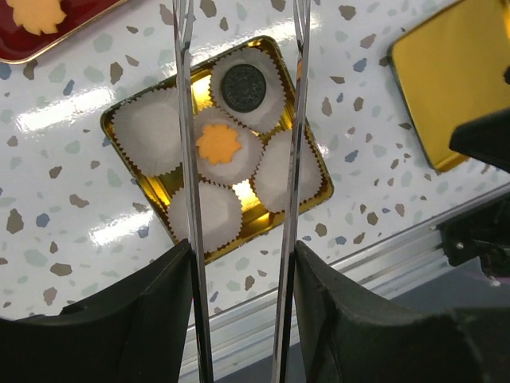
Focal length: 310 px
x, y, z in inches of the orange flower-shaped cookie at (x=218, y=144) relative to the camera (x forward, y left, z up)?
Answer: 12.4, 1.7, 2.0
